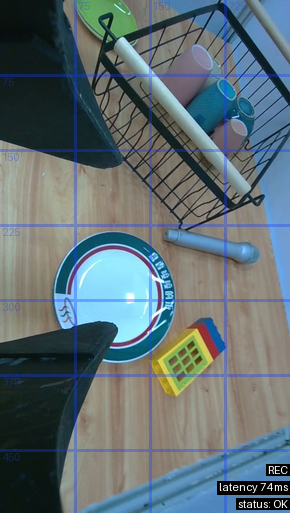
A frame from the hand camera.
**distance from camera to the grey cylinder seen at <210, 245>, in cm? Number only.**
52.6

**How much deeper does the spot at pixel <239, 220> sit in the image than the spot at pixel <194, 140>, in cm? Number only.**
29.9

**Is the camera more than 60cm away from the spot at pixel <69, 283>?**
no

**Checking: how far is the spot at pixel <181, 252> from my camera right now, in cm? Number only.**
52.6

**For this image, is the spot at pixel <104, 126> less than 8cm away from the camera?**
no

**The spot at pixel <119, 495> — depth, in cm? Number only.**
35.9

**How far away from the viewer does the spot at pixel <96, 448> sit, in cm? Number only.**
36.0

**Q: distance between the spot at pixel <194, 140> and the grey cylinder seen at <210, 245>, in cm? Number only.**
23.8

